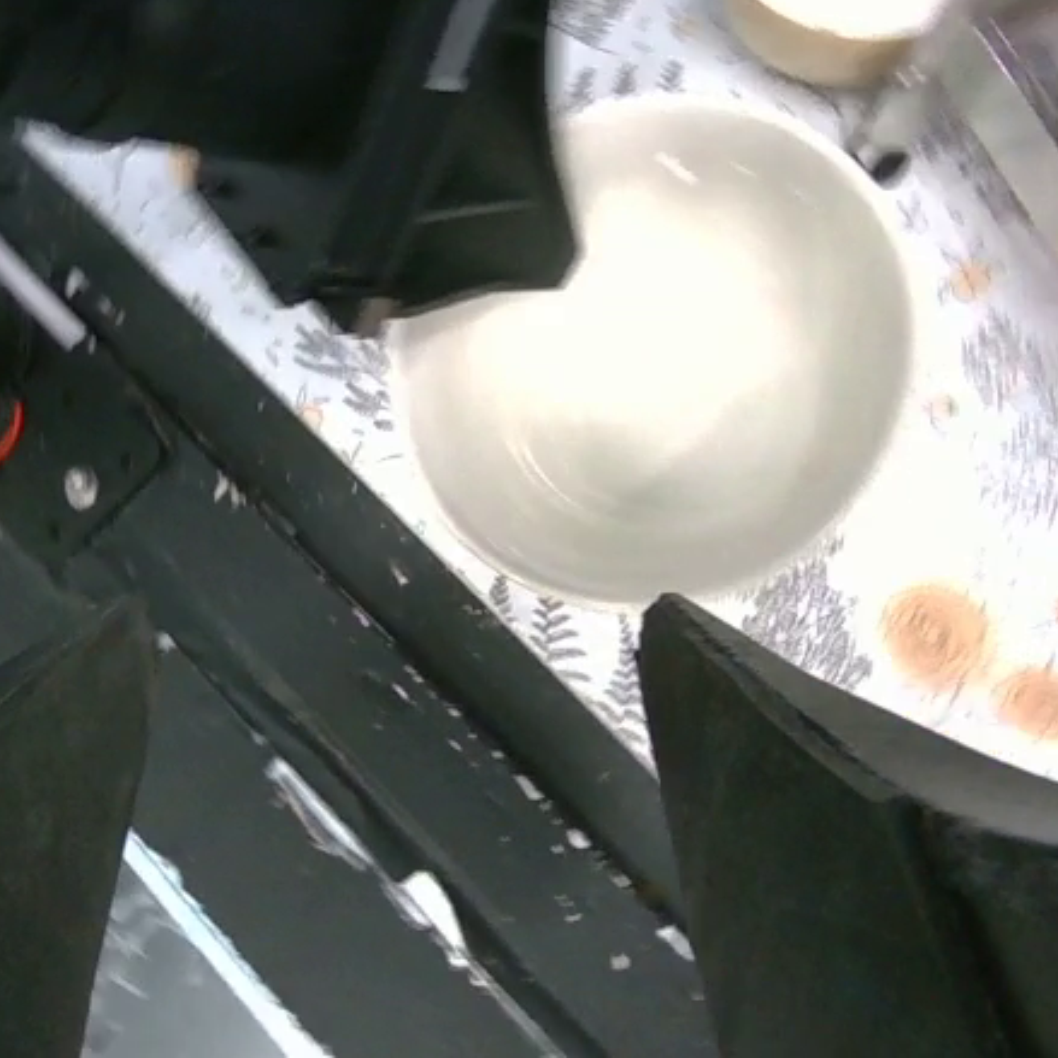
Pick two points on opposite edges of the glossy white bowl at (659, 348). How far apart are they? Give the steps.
Physical span ≈ 11.4 cm
Opposite edges: (495, 566), (843, 160)
Apparent span = sqrt((843 - 495)^2 + (566 - 160)^2) = 535 px
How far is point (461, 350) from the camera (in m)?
0.26
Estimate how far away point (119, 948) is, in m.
0.38
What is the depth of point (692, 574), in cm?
23.6
